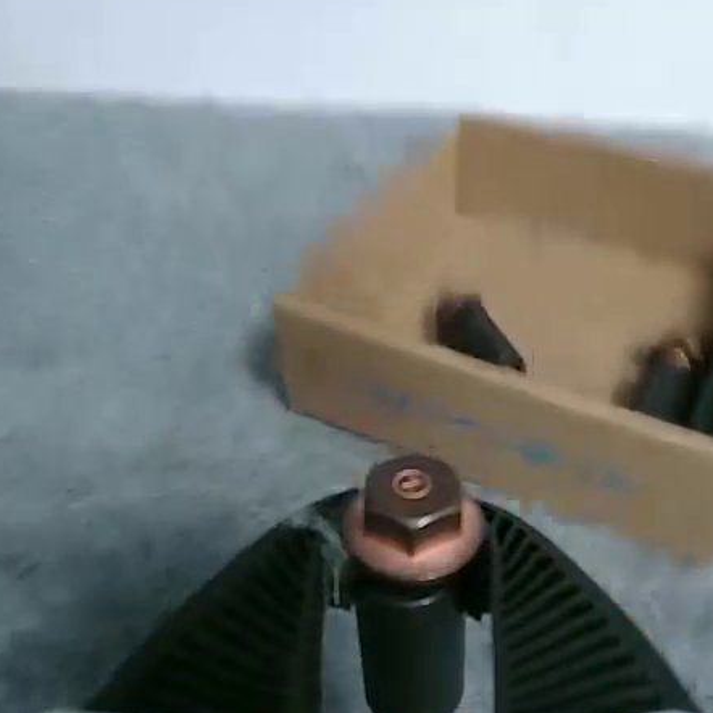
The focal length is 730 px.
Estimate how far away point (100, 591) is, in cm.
21.6
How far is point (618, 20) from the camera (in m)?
0.39
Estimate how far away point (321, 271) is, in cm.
25.2
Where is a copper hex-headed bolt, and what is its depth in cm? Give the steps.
Location: (413, 492)
Endpoints: (365, 504), (460, 504)
Apparent size = 460 - 365 = 95 px
True size ~ 1.4 cm
Distance from the camera = focal length * true size / apparent size = 730 * 1.4 / 95 = 10.8 cm
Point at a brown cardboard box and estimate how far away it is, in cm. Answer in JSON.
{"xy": [599, 250], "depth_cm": 33.4}
